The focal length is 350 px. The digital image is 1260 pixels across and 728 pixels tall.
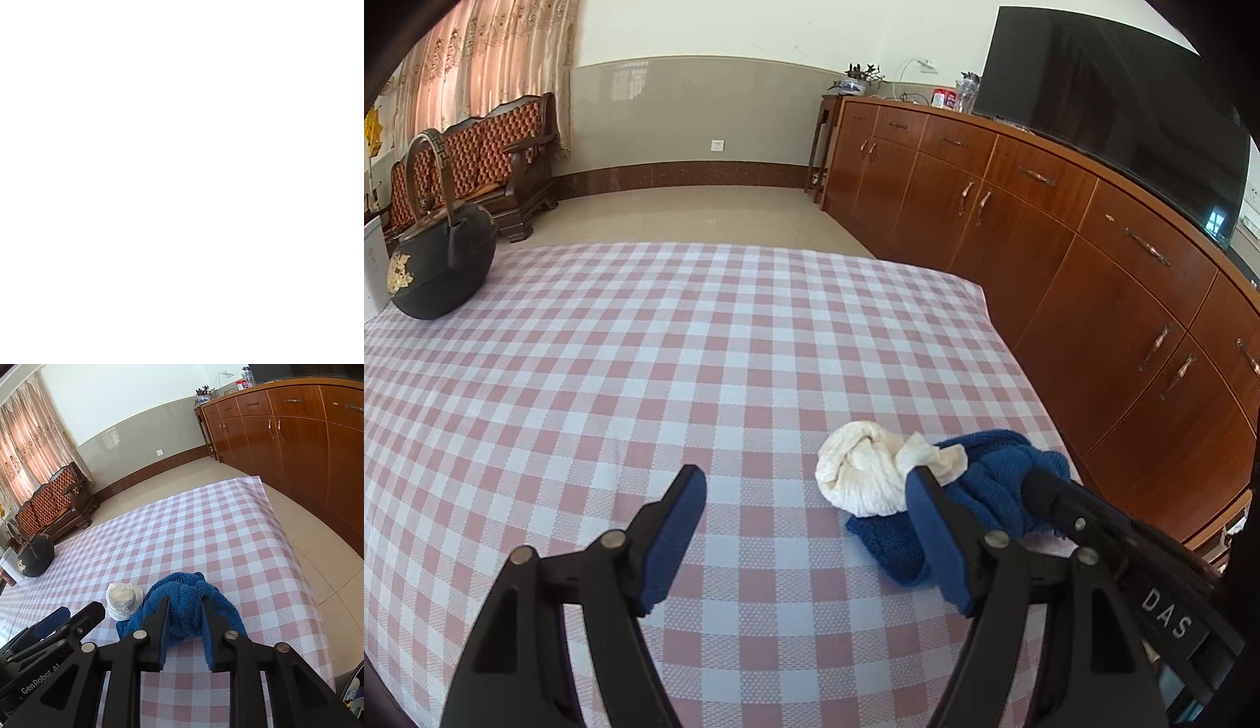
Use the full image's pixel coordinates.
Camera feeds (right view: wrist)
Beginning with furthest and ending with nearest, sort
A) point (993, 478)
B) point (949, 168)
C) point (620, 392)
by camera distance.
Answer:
point (949, 168) > point (620, 392) > point (993, 478)

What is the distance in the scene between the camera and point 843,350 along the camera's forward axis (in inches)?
9.14

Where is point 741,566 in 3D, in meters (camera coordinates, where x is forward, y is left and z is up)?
(0.124, 0.025, -0.076)

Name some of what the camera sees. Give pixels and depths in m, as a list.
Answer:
- bunched blue knitted cloth [992,493]: 0.123 m
- checked tablecloth [700,365]: 0.202 m

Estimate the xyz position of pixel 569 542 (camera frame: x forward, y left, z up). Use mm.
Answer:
(113, 102, -71)

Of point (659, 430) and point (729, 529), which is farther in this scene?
point (659, 430)

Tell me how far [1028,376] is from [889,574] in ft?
3.135

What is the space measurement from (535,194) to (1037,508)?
2.383 meters

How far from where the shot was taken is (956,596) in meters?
0.065

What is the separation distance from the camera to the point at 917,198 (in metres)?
1.161

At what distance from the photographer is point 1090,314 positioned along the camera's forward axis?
2.040 ft

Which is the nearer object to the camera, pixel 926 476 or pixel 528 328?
pixel 926 476

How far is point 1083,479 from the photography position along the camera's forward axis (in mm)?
667

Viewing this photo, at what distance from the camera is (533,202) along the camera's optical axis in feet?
4.397

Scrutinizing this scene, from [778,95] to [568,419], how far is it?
8.279 ft

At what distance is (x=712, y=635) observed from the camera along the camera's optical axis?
0.332ft

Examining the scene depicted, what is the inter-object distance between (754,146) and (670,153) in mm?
590

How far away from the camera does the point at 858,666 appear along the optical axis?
98 mm
